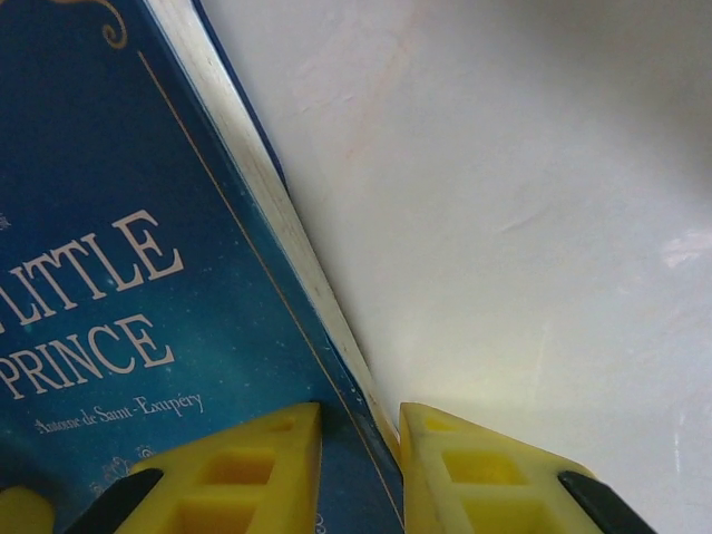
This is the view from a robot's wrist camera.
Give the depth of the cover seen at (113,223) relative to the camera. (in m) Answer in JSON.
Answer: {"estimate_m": 0.083}
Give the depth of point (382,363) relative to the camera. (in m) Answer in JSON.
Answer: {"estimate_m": 0.094}
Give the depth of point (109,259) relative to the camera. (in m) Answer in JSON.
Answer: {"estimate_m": 0.088}
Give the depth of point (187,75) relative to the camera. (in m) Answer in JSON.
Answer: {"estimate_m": 0.067}
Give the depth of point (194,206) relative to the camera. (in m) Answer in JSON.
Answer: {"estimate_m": 0.078}
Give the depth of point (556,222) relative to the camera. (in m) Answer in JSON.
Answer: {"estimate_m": 0.072}
